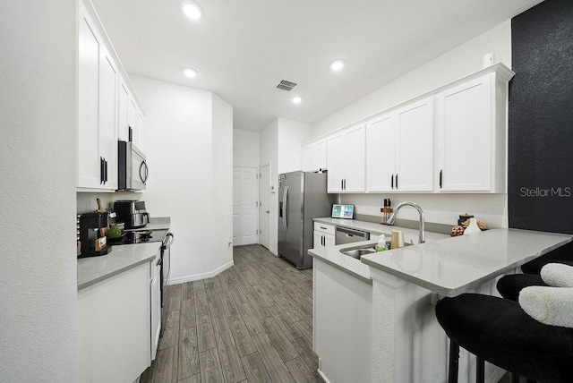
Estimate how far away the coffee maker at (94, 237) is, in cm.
129.9
